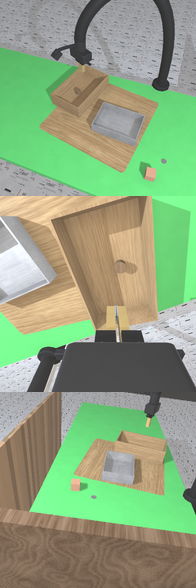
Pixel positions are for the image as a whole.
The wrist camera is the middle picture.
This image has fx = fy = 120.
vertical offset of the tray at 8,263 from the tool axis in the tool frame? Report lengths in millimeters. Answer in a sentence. Offset is 26 mm up.
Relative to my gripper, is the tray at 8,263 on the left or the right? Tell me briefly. Left, that's it.
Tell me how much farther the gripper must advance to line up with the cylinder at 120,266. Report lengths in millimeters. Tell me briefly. Roughly 132 mm.
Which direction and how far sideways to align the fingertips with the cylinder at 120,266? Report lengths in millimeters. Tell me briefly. 15 mm to the right.
